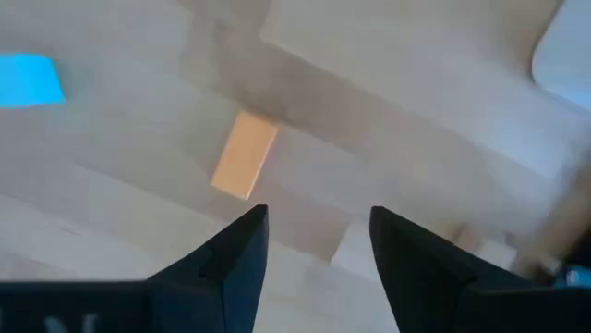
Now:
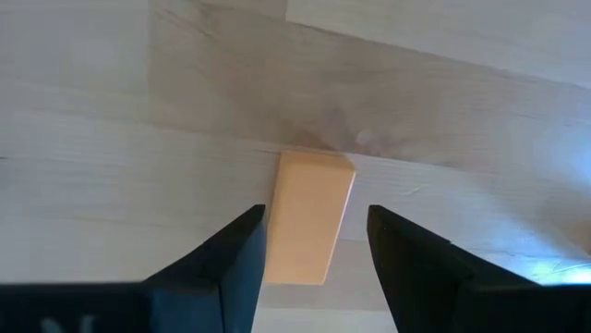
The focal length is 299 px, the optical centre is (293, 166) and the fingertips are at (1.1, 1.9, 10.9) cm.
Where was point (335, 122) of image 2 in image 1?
[274, 100]
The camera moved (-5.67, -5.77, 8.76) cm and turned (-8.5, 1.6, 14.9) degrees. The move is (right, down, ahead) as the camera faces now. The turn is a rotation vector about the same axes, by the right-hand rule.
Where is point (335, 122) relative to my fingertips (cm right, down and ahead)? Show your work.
In image 1: (274, 100)
Lens distortion: small
Corrected for the turn = (274, 100) rotated by (8.5, -1.6, -14.9) degrees = (242, 60)
Parallax in x = 242 - 335 = -93 px
Pixels from centre = 242 - 293 = -51 px
Depth = (focal length · move right - pixels from centre · move ahead) / parallax = (299 · (-5.67) - (-51) · 8.76) / (-93) = (-1695.33 - (-446.76)) / (-93) = -1248.57 / (-93) = 13.4 cm
Right of the camera = (x - centre x) · depth / focal length = (335 - 293) · 13.4 / 299 = 1.9 cm
Down from the camera = (y - centre y) · depth / focal length = (122 - 166) · 13.4 / 299 = -2.0 cm
Offset = (right, down, depth) - fingertips = (1.9, -2.0, 13.4) - (1.1, 1.9, 10.9) = (0.8, -3.9, 2.5) cm
Between the fingers? no
